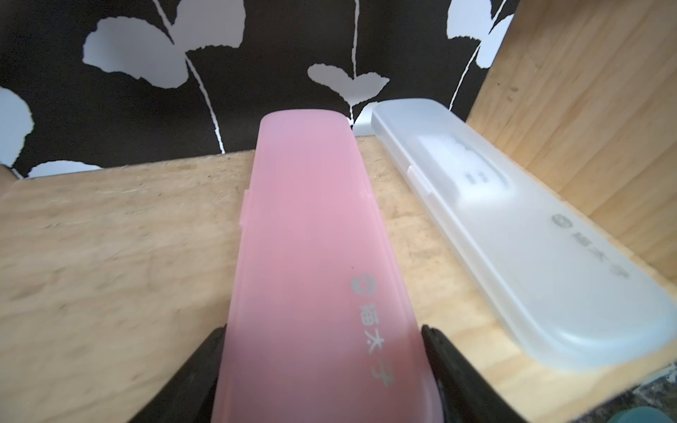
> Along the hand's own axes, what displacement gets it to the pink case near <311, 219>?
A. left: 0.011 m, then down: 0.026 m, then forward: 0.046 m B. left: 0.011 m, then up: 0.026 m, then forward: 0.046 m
B
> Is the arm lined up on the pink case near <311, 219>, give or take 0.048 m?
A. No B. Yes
B
